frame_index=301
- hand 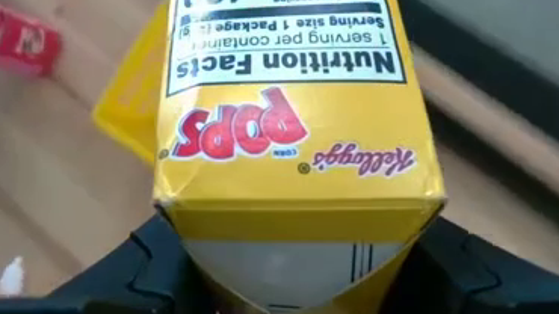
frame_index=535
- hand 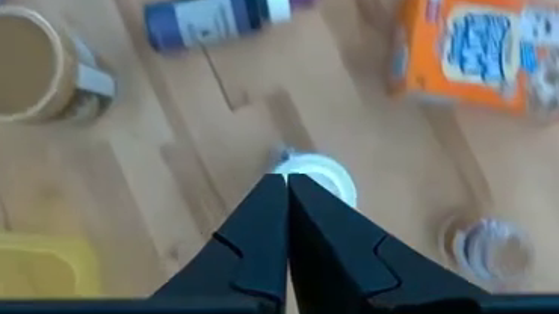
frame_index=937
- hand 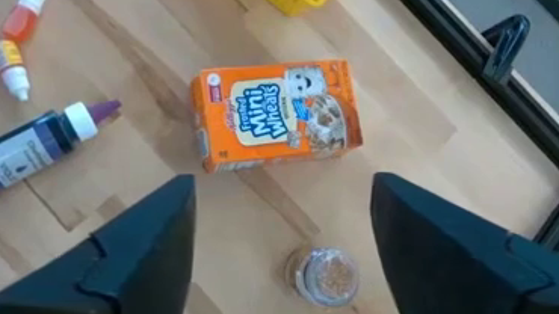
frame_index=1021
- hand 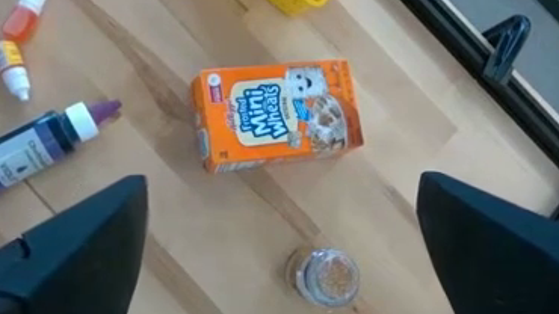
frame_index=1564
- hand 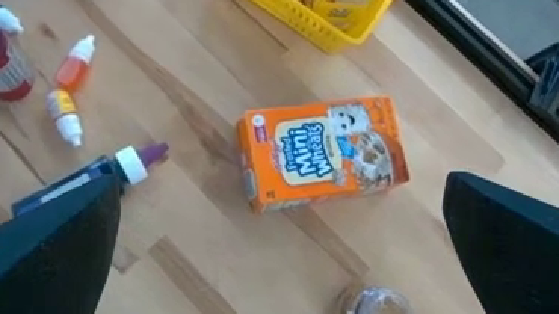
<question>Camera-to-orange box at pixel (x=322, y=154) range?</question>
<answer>381 millimetres</answer>
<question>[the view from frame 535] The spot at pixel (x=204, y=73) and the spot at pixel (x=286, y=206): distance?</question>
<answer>270 millimetres</answer>
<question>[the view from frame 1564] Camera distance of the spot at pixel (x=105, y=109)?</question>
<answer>398 millimetres</answer>
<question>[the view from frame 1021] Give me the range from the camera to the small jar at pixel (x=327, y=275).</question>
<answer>347 millimetres</answer>
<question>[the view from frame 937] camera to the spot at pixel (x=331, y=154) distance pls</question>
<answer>397 millimetres</answer>
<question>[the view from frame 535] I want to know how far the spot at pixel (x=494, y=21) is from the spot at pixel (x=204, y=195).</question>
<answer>223 millimetres</answer>
